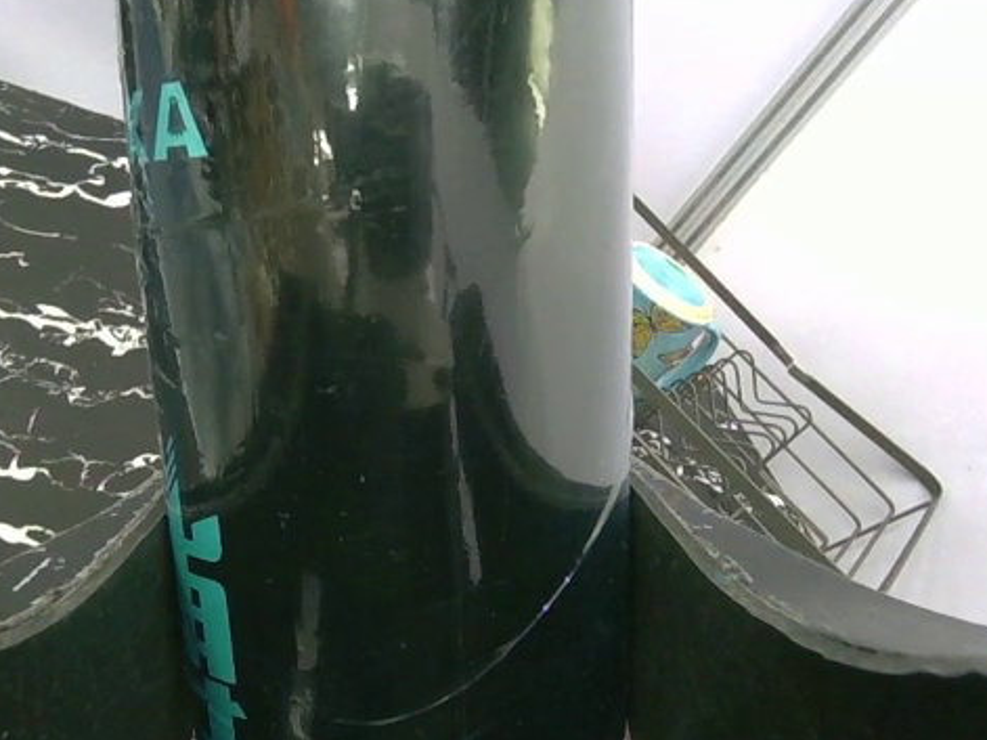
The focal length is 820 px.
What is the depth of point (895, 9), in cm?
71.4
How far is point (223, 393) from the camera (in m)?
0.089
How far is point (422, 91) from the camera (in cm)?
7.9
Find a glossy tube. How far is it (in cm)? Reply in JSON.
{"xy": [376, 42], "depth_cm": 7.8}
